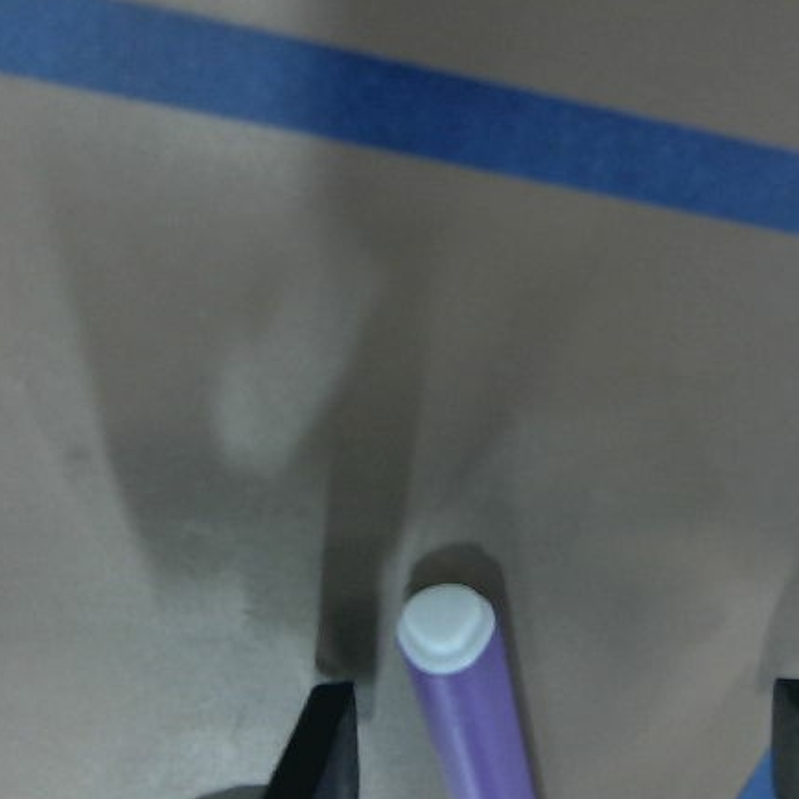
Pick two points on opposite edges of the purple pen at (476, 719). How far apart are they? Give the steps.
True span ≈ 1.5 cm
Endpoints: (431, 735), (514, 707)
Span in pixels = √((514 - 431)² + (735 - 707)²) = 88 px
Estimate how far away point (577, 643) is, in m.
0.148
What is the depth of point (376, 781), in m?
0.164
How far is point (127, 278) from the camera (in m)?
0.104
